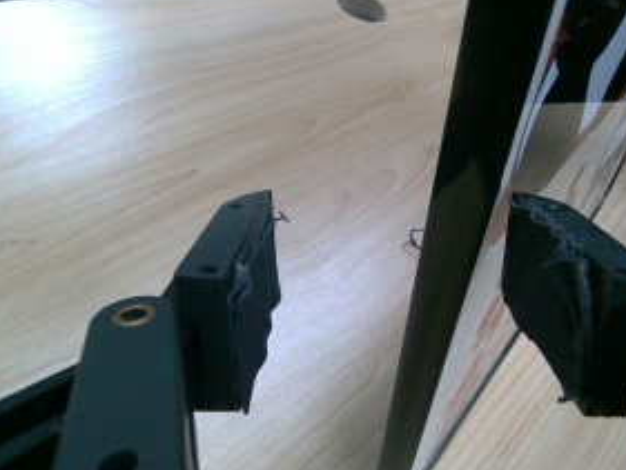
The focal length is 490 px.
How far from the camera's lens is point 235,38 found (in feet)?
1.221

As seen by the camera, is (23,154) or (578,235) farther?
(23,154)

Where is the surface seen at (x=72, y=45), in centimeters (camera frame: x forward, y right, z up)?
(32.6, -15.9, 12.6)

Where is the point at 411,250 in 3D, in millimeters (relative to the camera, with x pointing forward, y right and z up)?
(295, 61, -9)

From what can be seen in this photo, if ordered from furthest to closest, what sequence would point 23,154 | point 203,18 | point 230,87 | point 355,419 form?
1. point 203,18
2. point 230,87
3. point 23,154
4. point 355,419

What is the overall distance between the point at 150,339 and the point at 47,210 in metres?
0.219

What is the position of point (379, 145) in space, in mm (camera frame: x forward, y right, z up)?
(342, 48, 64)

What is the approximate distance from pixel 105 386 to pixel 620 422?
11.55 inches

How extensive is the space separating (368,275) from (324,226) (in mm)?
40

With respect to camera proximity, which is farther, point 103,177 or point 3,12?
point 3,12

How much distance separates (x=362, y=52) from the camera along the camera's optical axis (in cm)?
40.4

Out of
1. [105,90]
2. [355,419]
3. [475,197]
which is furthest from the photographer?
[105,90]

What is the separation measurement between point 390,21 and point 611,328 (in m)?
0.434

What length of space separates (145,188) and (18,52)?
0.133 meters

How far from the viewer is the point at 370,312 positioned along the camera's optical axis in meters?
0.263

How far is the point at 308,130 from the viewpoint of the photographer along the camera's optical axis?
0.334m

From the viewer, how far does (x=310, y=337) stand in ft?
0.813

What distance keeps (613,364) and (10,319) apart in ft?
0.764

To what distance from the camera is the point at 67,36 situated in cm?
33.0

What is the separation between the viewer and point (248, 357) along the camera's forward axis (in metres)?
0.084

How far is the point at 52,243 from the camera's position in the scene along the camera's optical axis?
24.5 centimetres

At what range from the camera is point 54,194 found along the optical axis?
0.260m

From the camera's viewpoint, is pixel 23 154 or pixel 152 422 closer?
pixel 152 422
